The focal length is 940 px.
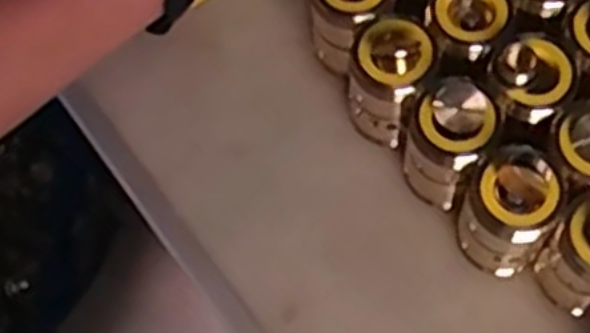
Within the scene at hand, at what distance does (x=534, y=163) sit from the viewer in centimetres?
36.5

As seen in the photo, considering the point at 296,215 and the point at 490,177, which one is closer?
the point at 490,177

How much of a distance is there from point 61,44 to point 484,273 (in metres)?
0.20

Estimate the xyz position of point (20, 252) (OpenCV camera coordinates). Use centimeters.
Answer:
(-23.6, 7.4, 85.7)

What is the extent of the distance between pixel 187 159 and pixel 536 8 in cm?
17.5

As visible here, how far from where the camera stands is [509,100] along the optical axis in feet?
1.29

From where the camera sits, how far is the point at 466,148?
1.252 ft

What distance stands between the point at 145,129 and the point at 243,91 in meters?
0.05

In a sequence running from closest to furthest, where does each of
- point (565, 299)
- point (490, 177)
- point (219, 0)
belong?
1. point (490, 177)
2. point (565, 299)
3. point (219, 0)

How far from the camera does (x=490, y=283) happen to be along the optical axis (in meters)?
0.42

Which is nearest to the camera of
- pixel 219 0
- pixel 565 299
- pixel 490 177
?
pixel 490 177

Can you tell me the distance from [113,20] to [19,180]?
478 millimetres

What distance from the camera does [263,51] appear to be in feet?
1.52

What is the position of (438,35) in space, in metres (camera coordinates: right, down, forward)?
(0.062, -0.057, 0.402)

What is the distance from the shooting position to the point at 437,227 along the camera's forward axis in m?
0.43

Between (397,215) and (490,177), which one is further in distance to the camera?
(397,215)

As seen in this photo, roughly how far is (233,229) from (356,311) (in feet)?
0.22

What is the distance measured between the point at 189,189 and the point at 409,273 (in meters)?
0.11

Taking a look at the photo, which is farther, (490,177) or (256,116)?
(256,116)

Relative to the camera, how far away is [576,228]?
0.36m

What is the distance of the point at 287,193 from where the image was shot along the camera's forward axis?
1.455 feet

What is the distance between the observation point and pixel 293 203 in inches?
17.37

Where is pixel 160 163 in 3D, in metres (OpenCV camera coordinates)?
(-0.061, -0.002, 0.444)
